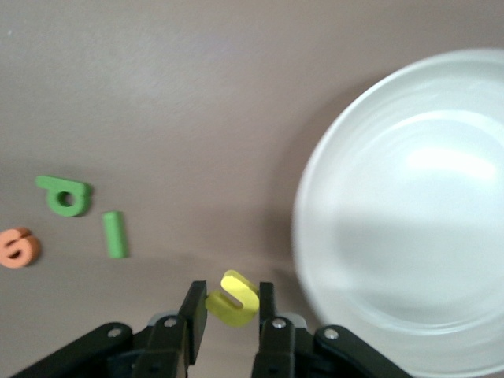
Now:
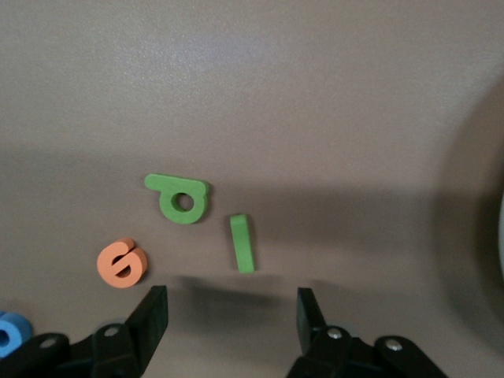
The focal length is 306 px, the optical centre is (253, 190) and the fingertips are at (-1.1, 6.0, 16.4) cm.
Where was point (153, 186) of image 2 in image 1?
[41, 185]
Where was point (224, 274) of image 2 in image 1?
[101, 259]
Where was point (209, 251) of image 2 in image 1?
[88, 240]
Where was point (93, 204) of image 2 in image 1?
out of view
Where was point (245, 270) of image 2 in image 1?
[115, 256]
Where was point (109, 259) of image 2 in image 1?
[2, 243]
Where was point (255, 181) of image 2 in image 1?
[126, 186]
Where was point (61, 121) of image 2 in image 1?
out of view
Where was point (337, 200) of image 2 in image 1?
[189, 206]
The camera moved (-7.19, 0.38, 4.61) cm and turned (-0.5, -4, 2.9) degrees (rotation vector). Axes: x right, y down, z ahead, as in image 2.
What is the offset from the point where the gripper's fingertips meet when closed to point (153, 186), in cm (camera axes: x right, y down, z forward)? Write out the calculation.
In image 1: (41, 185)
Lens distortion: small
With the camera's turn undone = (41, 185) rotated by (0.5, 4, -2.9) degrees = (71, 192)
Parallax in x = 71 - 153 = -82 px
Pixels from centre = 71 - 253 = -182 px
Depth = (focal length · move right - pixels from centre · move ahead) / parallax = (306 · (-7.19) - (-182) · 4.61) / (-82) = (-2200.14 - (-839.02)) / (-82) = -1361.12 / (-82) = 16.6 cm
Right of the camera = (x - centre x) · depth / focal length = (153 - 253) · 16.6 / 306 = -5.4 cm
Down from the camera = (y - centre y) · depth / focal length = (186 - 190) · 16.6 / 306 = -0.2 cm
From the fingertips = (right, down, depth) - fingertips = (-5.4, -0.2, 16.6) - (-1.1, 6.0, 16.4) = (-4.3, -6.2, 0.2) cm
Between the fingers? no
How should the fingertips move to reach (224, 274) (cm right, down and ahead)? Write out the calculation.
In image 1: (101, 259)
Lens distortion: small
With the camera's turn undone = (101, 259) rotated by (0.5, 4, -2.9) degrees = (130, 261)
Parallax in x = 130 - 224 = -94 px
Pixels from centre = 130 - 253 = -123 px
Depth = (focal length · move right - pixels from centre · move ahead) / parallax = (306 · (-7.19) - (-123) · 4.61) / (-94) = (-2200.14 - (-567.03)) / (-94) = -1633.11 / (-94) = 17.4 cm
Right of the camera = (x - centre x) · depth / focal length = (224 - 253) · 17.4 / 306 = -1.6 cm
Down from the camera = (y - centre y) · depth / focal length = (274 - 190) · 17.4 / 306 = 4.8 cm
From the fingertips = (right, down, depth) - fingertips = (-1.6, 4.8, 17.4) - (-1.1, 6.0, 16.4) = (-0.5, -1.2, 1.0) cm
Between the fingers? maybe
